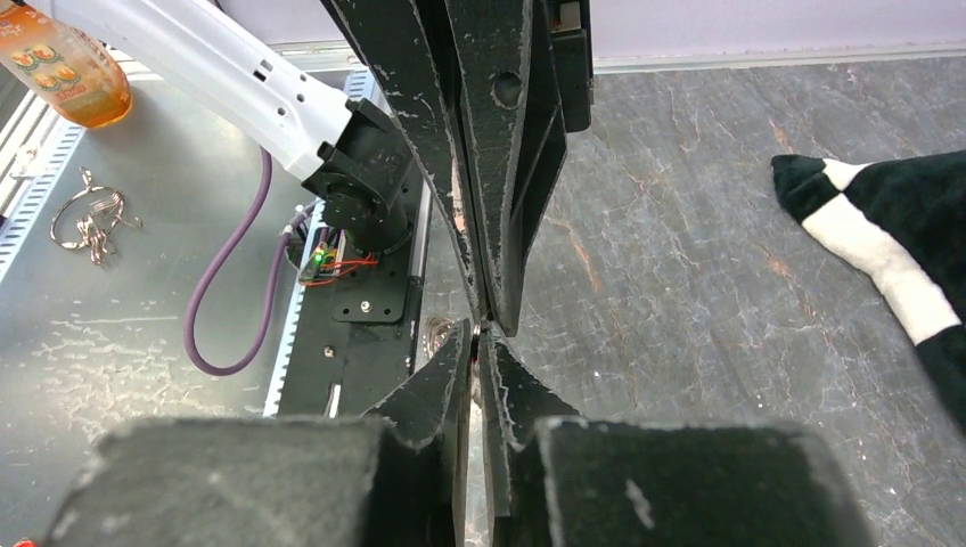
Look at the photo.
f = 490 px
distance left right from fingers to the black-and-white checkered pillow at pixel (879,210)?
I'd say 335 millimeters right.

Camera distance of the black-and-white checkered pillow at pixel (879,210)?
Estimated at 407 millimeters.

